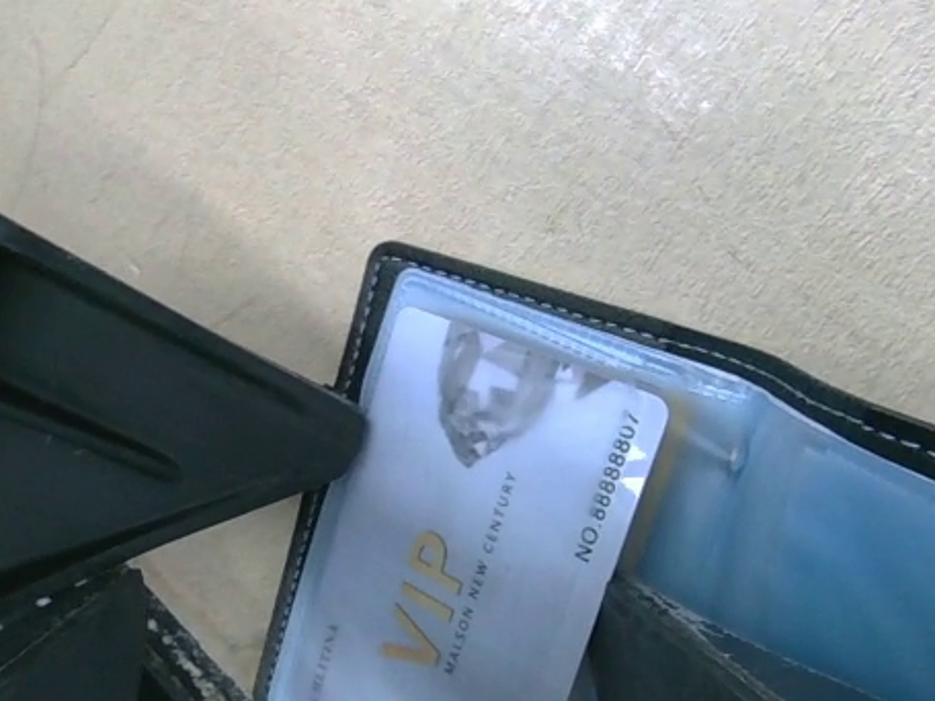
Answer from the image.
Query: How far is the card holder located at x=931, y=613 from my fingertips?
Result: 0.085 m
